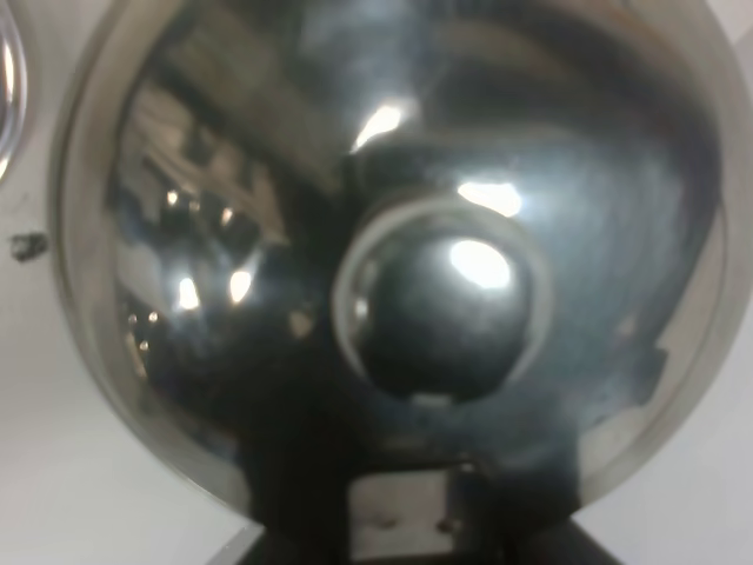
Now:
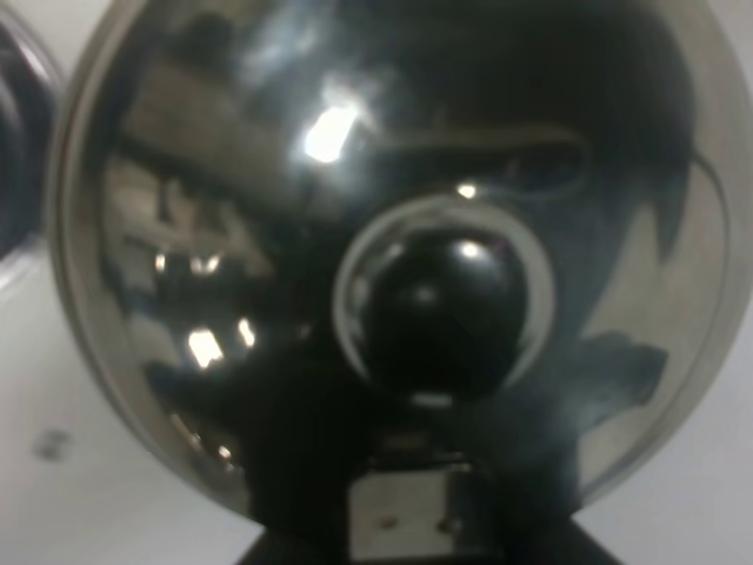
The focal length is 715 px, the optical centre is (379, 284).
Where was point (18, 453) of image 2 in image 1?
out of view
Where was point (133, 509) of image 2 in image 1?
out of view
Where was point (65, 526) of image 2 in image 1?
out of view
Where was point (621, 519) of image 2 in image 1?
out of view
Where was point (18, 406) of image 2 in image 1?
out of view
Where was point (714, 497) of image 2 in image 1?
out of view
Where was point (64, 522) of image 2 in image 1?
out of view
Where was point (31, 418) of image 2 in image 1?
out of view
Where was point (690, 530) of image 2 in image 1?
out of view
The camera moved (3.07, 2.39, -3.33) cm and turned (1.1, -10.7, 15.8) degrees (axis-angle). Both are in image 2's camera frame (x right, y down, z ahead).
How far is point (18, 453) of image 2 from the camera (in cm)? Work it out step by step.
Match in image 1: out of view, so can't triangulate
Estimated depth ≈ 23.9 cm
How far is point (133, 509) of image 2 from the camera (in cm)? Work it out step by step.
Match in image 1: out of view, so can't triangulate
Estimated depth ≈ 28.4 cm
